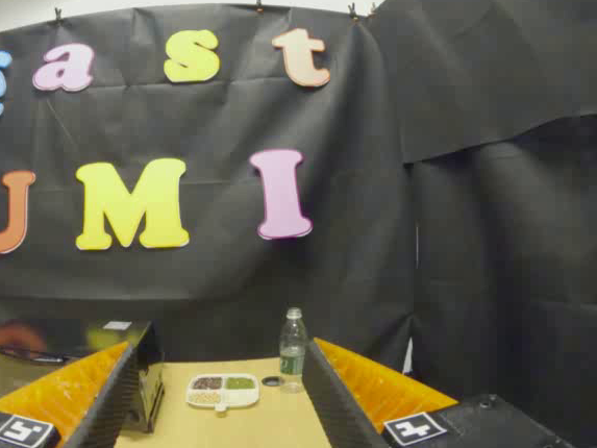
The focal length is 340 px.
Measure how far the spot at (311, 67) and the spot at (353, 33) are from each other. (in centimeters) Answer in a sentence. The 3D distance between the spot at (311, 67) and the spot at (353, 33) comes to 28.1 centimeters.
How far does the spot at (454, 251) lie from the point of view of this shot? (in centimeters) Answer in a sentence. The distance from the camera to the spot at (454, 251) is 92.5 centimeters.
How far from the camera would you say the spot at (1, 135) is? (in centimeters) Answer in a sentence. The estimated depth of the spot at (1, 135) from the camera is 74.1 centimeters.
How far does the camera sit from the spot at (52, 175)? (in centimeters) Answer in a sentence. Looking through the camera, the spot at (52, 175) is about 81.9 centimeters away.
